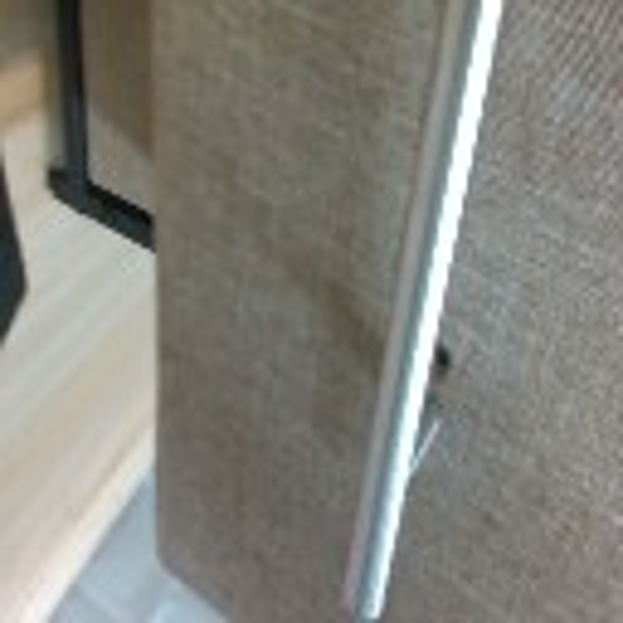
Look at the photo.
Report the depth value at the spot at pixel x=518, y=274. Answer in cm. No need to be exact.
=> I'd estimate 15 cm.
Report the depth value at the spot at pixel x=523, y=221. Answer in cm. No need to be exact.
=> I'd estimate 15 cm.
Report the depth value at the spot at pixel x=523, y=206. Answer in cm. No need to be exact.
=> I'd estimate 15 cm.
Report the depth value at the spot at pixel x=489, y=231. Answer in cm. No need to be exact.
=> I'd estimate 15 cm.
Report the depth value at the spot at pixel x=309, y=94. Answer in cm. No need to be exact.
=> I'd estimate 17 cm.
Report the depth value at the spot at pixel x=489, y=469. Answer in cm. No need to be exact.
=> I'd estimate 17 cm.
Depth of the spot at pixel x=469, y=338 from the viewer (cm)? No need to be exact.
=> 16 cm.
